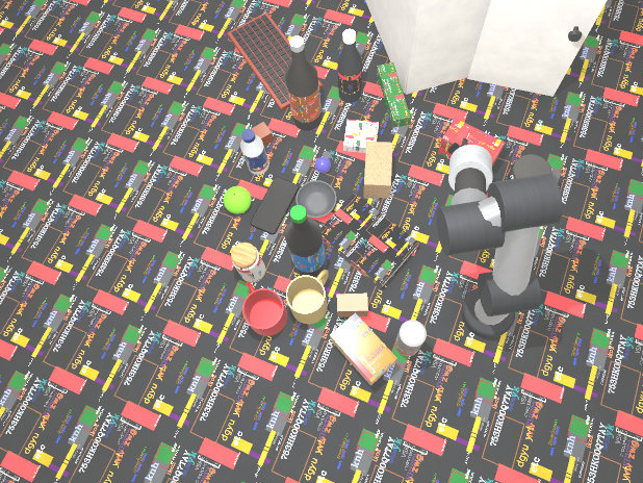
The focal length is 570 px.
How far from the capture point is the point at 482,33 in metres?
1.312

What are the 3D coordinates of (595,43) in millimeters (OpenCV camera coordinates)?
(725, -524, 1497)

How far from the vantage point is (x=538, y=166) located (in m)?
1.249

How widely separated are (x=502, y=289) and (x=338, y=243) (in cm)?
39.9

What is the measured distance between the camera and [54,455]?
1218 millimetres

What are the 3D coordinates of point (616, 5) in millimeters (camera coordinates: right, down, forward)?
(801, -640, 1534)

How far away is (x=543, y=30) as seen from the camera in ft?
4.103

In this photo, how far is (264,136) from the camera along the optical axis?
1409 mm

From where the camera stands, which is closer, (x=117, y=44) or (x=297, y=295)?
(x=297, y=295)

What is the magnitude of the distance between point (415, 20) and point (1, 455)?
1296 millimetres

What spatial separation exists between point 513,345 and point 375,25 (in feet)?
3.014

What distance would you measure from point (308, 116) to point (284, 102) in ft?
0.379

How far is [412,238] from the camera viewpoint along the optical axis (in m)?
1.304

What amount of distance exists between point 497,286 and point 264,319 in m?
0.519

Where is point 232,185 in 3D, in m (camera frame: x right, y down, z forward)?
(-0.224, -0.139, 1.412)

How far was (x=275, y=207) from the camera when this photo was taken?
137.7 cm

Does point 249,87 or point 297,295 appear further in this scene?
point 249,87

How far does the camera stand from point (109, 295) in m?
1.333

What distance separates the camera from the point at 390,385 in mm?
1231

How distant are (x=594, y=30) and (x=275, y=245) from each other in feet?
3.374
